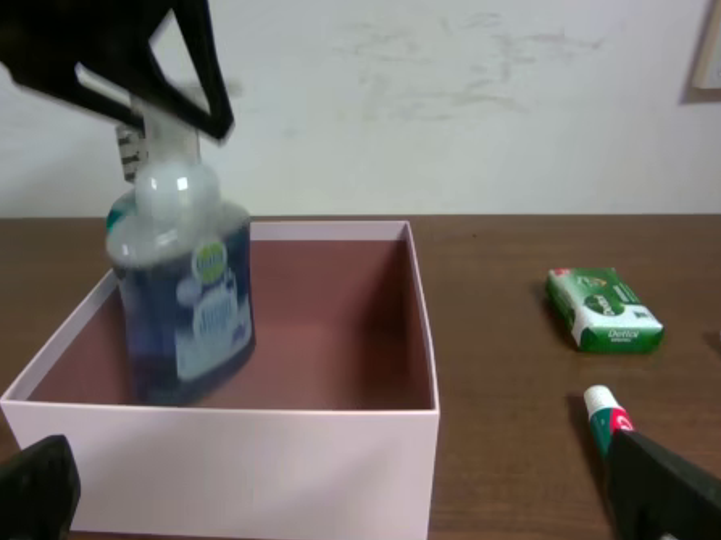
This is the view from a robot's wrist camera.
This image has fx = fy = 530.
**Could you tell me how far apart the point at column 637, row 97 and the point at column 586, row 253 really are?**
approximately 0.184 meters

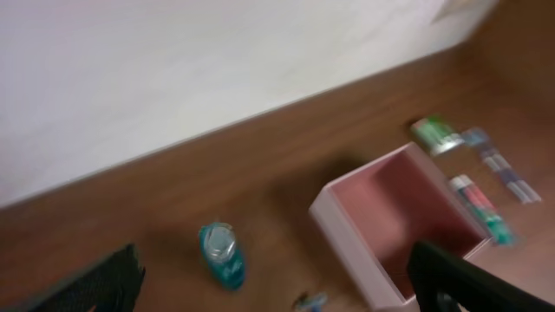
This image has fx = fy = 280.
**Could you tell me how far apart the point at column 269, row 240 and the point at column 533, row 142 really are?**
approximately 0.680 meters

